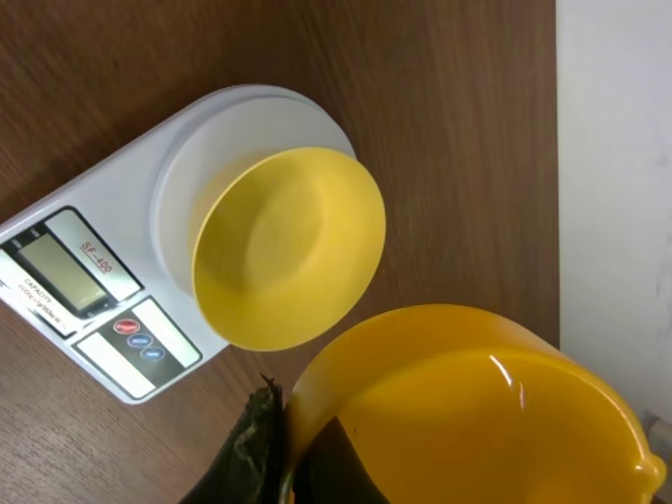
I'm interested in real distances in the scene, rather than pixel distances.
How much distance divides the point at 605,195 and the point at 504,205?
108 mm

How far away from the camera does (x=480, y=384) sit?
0.109 meters

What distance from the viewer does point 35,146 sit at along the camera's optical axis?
22.4 cm

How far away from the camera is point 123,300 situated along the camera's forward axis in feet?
0.867

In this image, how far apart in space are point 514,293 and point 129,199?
0.487 m

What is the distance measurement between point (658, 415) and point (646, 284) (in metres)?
0.241

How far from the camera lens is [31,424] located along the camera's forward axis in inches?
11.08

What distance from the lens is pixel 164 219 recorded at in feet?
0.801

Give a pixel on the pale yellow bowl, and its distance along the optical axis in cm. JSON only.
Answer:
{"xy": [287, 248], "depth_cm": 29.4}

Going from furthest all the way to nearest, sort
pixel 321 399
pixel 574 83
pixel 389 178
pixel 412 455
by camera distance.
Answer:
1. pixel 574 83
2. pixel 389 178
3. pixel 412 455
4. pixel 321 399

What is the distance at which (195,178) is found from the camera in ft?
0.798

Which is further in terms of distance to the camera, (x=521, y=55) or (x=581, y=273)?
(x=581, y=273)

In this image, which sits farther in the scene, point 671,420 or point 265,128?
point 671,420

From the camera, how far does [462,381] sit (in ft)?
0.356

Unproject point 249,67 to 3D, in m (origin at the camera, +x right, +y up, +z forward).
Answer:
(-0.053, 0.114, 0.277)

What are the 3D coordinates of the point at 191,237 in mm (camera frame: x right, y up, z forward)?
(-72, 7, 220)

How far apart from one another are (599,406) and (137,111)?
250mm

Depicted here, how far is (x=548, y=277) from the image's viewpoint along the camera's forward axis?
62.1 centimetres
